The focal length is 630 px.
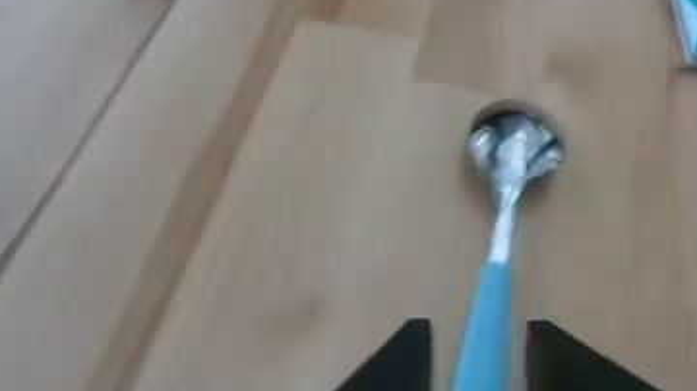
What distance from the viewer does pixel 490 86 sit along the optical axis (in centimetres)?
20.8

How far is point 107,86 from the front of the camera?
0.680 feet

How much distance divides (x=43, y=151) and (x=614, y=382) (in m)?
0.171

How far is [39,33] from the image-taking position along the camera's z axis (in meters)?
0.221

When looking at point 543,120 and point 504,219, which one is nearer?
point 504,219

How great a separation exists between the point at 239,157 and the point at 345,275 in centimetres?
5.0

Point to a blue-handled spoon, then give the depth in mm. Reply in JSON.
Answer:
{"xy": [496, 250], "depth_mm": 168}

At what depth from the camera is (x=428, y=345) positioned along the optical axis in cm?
9.3

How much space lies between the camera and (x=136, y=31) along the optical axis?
8.75 inches

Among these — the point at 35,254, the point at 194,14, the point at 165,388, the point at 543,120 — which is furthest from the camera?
the point at 194,14

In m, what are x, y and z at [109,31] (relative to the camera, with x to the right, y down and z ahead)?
(-0.078, -0.054, 0.222)

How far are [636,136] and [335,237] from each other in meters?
0.104

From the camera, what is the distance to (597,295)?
0.161 meters

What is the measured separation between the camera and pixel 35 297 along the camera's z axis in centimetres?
16.3

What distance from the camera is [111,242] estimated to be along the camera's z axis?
172mm

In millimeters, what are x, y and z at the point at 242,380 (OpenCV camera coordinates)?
(-24, 44, 149)

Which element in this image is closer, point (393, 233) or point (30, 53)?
point (393, 233)

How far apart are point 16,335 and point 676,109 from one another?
20.5cm
